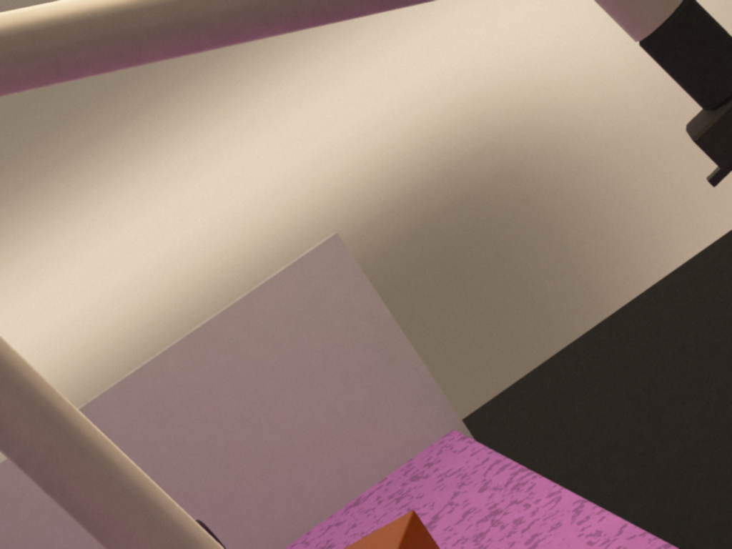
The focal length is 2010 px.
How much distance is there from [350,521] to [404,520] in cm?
43.4

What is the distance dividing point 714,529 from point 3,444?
299.4 centimetres

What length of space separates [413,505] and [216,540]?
272 millimetres

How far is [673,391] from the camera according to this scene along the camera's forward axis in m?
4.808

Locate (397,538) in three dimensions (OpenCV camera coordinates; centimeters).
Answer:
(2.1, 17.6, 134.0)

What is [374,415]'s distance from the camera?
1.862 meters

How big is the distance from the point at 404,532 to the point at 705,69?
0.382 meters

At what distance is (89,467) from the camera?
99.7cm

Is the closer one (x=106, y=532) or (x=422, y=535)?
(x=106, y=532)

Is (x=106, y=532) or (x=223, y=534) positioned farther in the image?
(x=223, y=534)

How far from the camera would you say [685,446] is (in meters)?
4.383

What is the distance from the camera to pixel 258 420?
1843 mm

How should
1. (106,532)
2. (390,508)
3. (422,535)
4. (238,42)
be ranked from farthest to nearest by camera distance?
(390,508), (422,535), (238,42), (106,532)

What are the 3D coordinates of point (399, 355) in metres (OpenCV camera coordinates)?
(0.031, 0.075, 1.864)

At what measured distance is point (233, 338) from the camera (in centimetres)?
183.5

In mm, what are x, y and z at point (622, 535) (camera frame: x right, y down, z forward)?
(171, 174, 1341)

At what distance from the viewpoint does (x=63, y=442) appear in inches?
39.13

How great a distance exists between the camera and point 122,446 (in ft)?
5.975

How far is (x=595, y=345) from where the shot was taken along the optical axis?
5.647 meters

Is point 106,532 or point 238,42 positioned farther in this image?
point 238,42

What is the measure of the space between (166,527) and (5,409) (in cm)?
10.1

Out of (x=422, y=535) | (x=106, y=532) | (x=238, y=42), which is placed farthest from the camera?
(x=422, y=535)

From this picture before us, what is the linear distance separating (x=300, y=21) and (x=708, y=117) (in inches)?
10.30
